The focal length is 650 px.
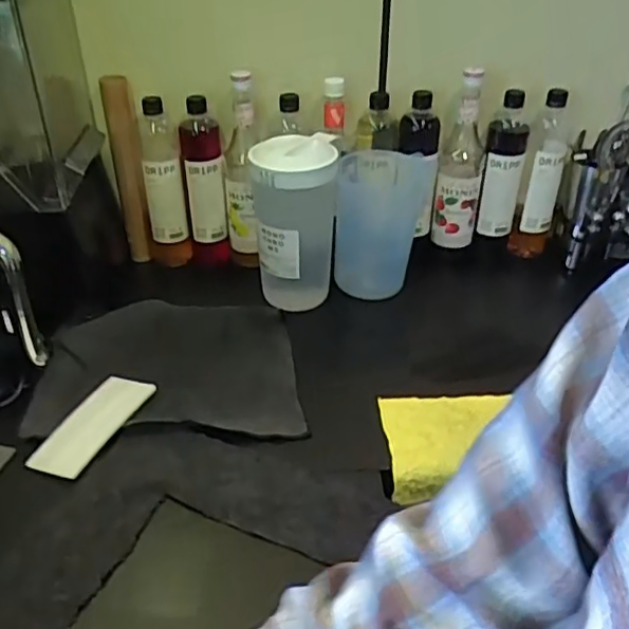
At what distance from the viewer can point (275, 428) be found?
780 millimetres

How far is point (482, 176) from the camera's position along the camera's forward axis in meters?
1.052

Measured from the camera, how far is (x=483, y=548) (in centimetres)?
41.6

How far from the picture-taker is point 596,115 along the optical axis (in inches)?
41.75

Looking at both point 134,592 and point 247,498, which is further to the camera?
point 247,498

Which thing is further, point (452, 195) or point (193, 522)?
point (452, 195)

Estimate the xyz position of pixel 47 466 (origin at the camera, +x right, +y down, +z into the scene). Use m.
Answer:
(-0.299, 0.170, 0.723)

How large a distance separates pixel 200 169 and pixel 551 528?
743mm

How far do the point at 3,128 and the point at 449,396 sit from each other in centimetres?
64.9

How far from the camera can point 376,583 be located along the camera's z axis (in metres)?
0.454

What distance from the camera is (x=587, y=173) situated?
107.8 centimetres

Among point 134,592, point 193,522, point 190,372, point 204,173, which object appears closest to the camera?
point 134,592

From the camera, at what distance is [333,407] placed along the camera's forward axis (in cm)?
81.0

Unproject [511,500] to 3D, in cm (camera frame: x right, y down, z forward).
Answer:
(12.8, 12.1, 42.6)

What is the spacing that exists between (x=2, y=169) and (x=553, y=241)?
89.7 cm

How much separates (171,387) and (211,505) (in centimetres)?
17.5

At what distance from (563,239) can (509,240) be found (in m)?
0.109

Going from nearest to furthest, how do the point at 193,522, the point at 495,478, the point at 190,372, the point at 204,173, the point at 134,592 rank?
the point at 495,478, the point at 134,592, the point at 193,522, the point at 190,372, the point at 204,173

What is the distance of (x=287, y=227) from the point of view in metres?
0.901

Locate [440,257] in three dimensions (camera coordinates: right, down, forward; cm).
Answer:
(21.3, -9.7, 110.4)

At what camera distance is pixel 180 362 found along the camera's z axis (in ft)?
2.768

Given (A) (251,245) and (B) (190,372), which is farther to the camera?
(A) (251,245)

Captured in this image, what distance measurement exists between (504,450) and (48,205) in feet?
2.157
